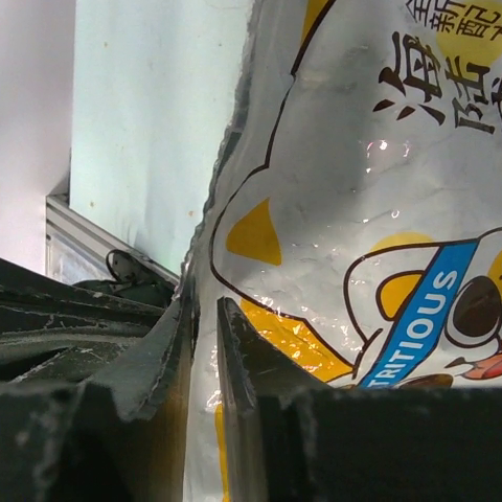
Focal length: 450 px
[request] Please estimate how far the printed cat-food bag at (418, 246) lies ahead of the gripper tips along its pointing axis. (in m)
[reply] 0.009 metres.
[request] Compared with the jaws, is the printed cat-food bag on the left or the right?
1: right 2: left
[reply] 1: right
